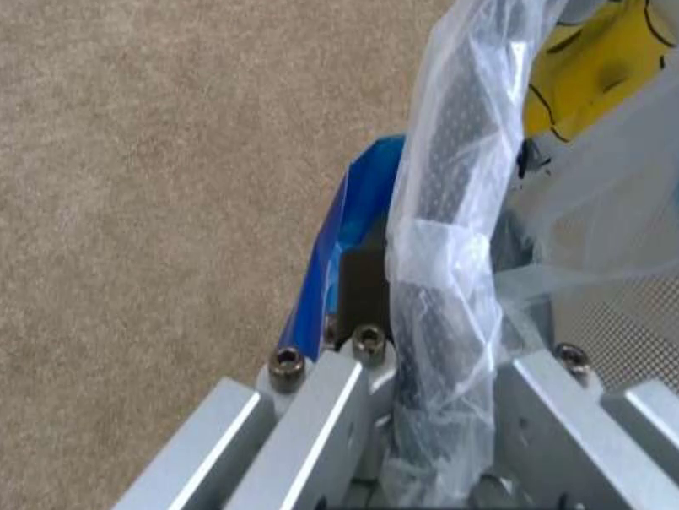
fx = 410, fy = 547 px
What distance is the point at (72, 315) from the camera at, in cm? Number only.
34.9
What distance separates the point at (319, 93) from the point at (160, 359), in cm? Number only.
26.2
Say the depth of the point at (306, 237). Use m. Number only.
0.423
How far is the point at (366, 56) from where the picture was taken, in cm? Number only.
49.2
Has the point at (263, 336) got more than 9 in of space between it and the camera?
Yes.
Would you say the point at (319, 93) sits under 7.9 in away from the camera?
No.
